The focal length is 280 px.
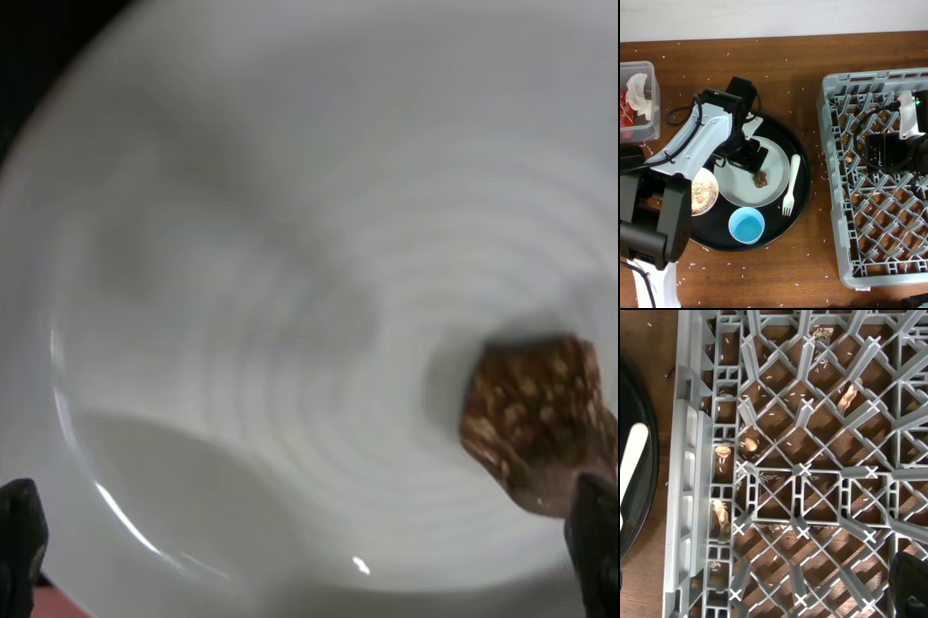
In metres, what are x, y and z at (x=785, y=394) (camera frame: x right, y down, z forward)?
(0.013, -0.078, 0.319)

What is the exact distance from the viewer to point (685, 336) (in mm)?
232

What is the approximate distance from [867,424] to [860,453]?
0.110 feet

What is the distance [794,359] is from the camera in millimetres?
320

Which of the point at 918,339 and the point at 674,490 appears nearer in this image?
the point at 674,490

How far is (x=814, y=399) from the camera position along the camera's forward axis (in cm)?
32.3

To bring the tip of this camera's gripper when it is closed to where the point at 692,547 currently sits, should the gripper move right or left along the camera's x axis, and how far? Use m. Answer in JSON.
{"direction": "left", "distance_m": 0.070}

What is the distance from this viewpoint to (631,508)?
1.028 feet

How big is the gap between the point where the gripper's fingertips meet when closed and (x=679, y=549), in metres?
0.156

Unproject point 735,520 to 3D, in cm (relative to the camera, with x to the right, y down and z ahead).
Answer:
(-4.1, 6.1, 29.8)

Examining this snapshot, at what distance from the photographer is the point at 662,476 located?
32.2cm

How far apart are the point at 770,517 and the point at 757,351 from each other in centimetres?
19.4

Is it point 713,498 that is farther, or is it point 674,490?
point 713,498

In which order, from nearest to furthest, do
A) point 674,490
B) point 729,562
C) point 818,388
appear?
point 674,490
point 729,562
point 818,388

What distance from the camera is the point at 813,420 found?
1.053 feet

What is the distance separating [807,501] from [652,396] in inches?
8.84

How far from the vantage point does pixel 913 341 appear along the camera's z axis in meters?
0.313

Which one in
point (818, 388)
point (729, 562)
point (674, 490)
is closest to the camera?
point (674, 490)

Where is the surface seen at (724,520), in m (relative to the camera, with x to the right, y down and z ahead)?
(-0.057, 0.063, 0.310)

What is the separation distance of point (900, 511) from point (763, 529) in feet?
0.486

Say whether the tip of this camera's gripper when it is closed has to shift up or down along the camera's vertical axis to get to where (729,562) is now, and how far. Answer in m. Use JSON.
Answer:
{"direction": "down", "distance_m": 0.073}

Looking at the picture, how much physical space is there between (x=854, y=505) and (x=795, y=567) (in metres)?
0.091

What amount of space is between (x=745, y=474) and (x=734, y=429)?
54mm

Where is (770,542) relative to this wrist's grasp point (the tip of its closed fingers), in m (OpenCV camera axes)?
(0.003, 0.050, 0.208)

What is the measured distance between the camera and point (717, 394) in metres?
0.317

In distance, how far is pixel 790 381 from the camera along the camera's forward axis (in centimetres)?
31.8
